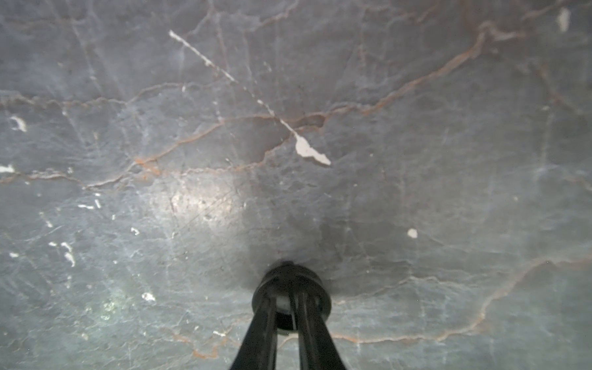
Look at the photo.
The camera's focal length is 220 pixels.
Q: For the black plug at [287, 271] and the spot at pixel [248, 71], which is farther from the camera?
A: the black plug at [287, 271]
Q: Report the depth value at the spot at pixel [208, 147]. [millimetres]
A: 82 millimetres
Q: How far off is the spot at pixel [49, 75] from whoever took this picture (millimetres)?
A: 72 millimetres
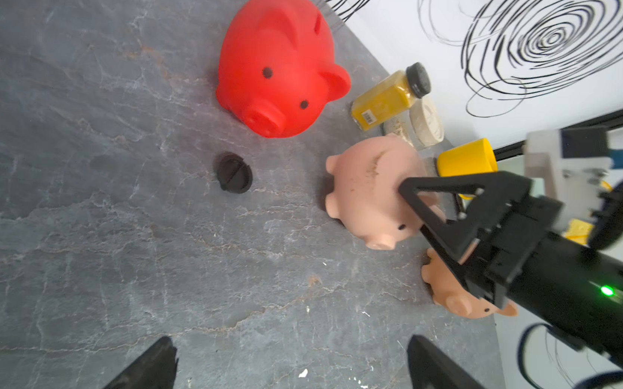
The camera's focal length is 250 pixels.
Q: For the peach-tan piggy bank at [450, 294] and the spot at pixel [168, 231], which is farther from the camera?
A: the peach-tan piggy bank at [450, 294]
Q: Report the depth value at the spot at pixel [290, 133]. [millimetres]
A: 234 millimetres
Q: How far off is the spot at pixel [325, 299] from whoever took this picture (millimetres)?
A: 284 millimetres
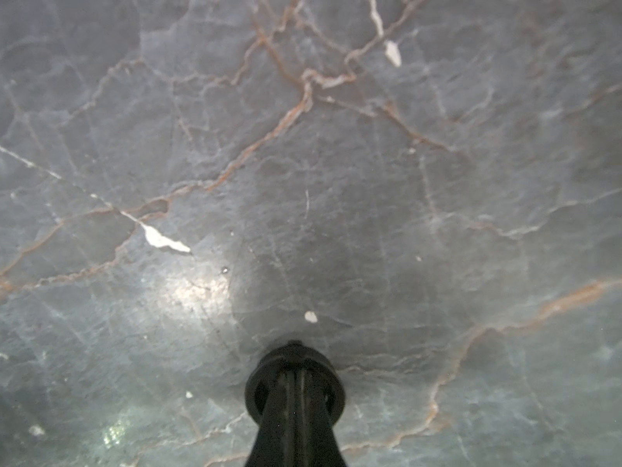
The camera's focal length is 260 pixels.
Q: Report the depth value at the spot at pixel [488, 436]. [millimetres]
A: 109 millimetres
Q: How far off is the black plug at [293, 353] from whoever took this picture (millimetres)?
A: 93 millimetres
